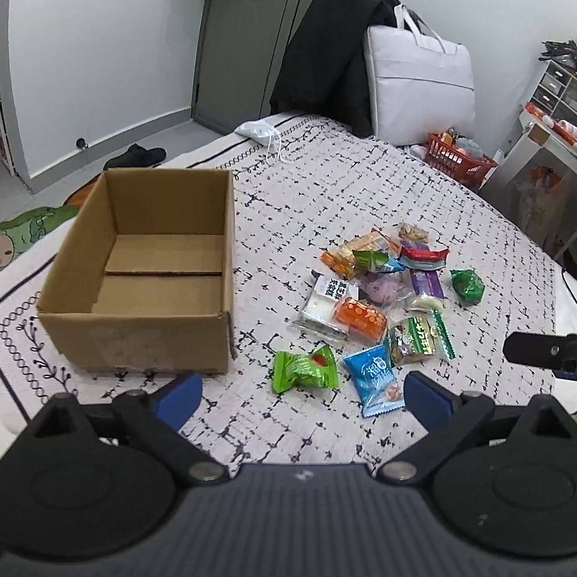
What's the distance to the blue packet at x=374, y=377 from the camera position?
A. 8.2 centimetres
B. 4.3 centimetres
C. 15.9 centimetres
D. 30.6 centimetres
D.

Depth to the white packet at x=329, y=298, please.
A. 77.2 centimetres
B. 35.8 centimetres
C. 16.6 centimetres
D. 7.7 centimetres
B.

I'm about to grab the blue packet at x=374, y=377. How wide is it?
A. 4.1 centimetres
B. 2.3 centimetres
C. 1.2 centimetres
A.

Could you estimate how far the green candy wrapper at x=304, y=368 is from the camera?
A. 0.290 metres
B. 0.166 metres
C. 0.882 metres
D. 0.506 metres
A.

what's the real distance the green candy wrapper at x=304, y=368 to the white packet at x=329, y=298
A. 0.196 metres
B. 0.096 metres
B.

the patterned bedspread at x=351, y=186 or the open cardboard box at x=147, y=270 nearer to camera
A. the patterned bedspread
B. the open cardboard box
B.

